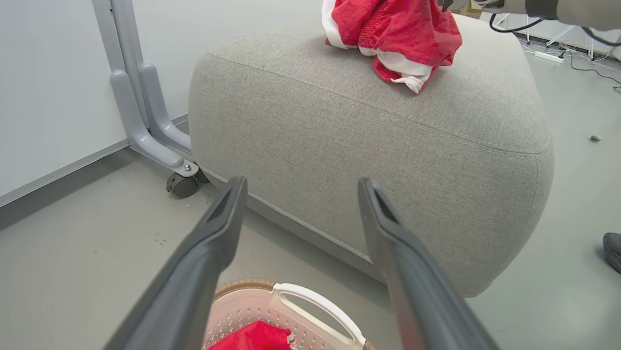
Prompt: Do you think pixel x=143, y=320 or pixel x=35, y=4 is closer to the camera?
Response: Pixel x=143, y=320, I think.

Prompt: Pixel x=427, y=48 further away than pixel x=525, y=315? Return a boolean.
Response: false

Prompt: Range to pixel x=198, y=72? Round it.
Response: I'd estimate 45 centimetres.

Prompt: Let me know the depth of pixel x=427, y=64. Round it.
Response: Close to 33 centimetres.

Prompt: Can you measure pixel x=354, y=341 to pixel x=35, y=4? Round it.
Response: About 67 centimetres.

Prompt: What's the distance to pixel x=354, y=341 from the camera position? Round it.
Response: Looks like 30 centimetres.

